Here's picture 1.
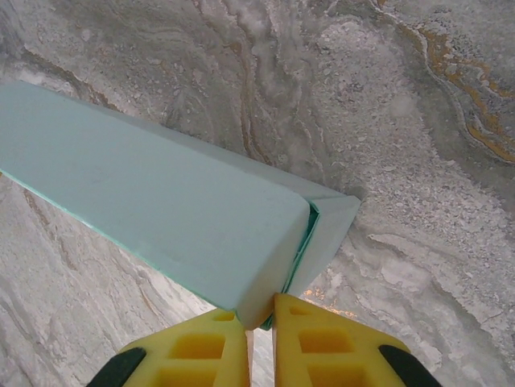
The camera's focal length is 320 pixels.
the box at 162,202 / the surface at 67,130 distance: 5.7 centimeters.
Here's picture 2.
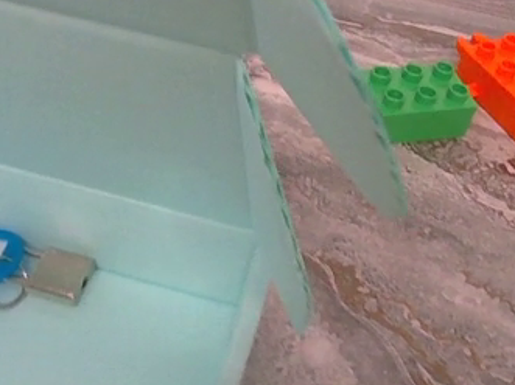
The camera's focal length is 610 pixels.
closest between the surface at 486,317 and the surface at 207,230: The surface at 207,230.
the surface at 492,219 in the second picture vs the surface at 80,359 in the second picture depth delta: 5.9 centimeters.
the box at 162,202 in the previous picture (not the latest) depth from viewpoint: 9.3 centimeters.
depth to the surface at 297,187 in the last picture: 25.7 centimeters.
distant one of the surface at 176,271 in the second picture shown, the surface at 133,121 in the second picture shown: The surface at 176,271 in the second picture shown.
